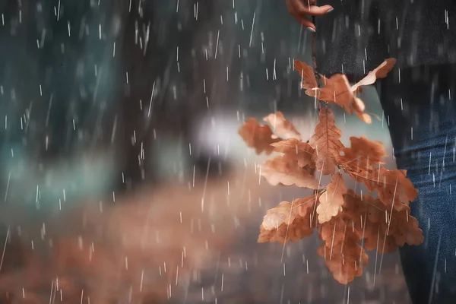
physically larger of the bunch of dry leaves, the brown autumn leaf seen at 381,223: The bunch of dry leaves.
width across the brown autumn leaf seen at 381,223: 81 millimeters.
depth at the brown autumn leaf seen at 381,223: 1033 millimeters.
